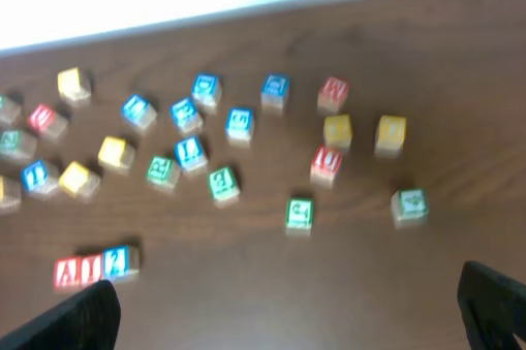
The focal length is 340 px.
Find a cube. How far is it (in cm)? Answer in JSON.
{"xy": [222, 184], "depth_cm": 40.6}
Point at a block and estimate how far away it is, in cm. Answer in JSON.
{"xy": [140, 113], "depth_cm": 44.7}
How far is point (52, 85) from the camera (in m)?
0.51
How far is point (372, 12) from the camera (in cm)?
50.5
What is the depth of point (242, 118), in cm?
43.2
